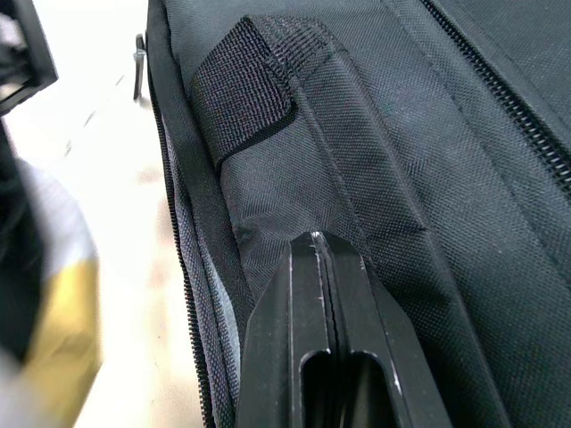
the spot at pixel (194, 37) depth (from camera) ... 15 centimeters
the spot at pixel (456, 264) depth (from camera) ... 8 centimeters
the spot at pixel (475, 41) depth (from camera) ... 11 centimeters
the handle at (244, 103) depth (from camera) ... 13 centimeters
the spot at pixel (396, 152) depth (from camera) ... 9 centimeters
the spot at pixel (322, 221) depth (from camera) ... 11 centimeters
